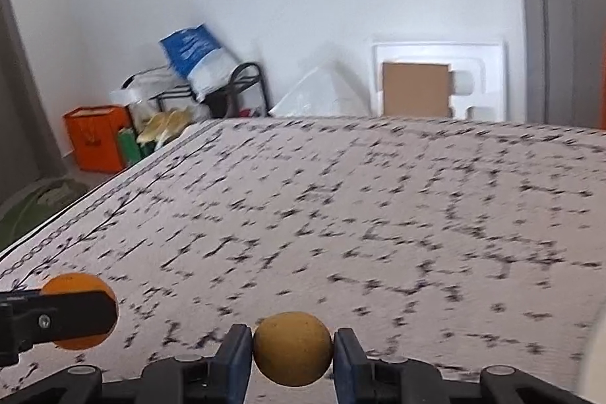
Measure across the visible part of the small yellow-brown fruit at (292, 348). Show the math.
True size ≈ 1.9 cm
Opposite edges: (292, 312), (292, 386)
Size in the image = 386 - 312 = 74 px
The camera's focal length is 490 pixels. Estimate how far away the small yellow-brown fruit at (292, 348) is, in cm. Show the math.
Depth = focal length × true size / size in the image = 490 × 1.9 / 74 = 12.6 cm
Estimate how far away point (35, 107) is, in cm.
232.8
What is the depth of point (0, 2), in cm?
201.4
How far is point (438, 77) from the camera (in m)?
1.522
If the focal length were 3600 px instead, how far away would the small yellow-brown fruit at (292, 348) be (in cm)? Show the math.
Depth = focal length × true size / size in the image = 3600 × 1.9 / 74 = 92.4 cm
